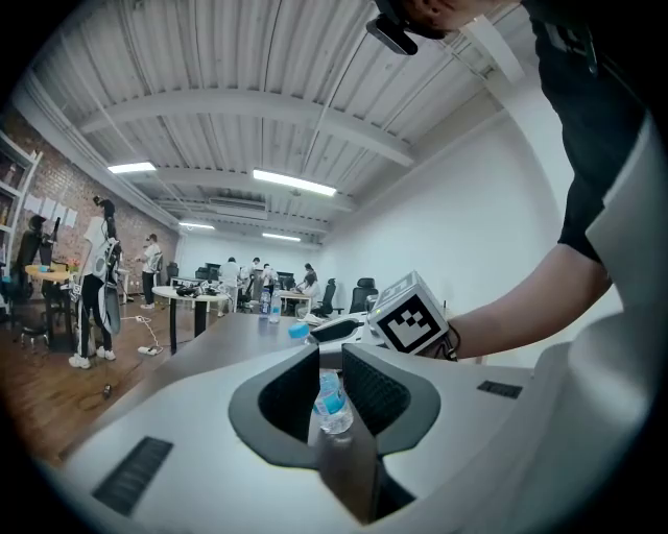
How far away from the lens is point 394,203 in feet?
7.87

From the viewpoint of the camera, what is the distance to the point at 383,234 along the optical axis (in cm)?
262.6

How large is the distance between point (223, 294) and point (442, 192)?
10.082ft

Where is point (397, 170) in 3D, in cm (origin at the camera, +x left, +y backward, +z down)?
(-104.6, -220.2, -153.6)

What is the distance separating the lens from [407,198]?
83.17 inches

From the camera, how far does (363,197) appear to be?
10.352 ft

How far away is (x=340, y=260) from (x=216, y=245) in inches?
158.25

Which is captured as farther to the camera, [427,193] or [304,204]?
[304,204]

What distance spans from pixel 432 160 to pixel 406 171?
0.45 metres

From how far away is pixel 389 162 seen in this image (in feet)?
7.44

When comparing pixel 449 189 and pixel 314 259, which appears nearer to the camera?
pixel 449 189

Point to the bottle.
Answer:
(331, 403)

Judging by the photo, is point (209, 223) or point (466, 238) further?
point (209, 223)

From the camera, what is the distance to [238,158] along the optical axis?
220.1 cm

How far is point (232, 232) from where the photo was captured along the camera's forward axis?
4.48m

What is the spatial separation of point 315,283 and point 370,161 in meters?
2.85

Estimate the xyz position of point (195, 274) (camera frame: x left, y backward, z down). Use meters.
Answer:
(4.444, -4.176, 0.303)

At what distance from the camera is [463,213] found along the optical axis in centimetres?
134.7
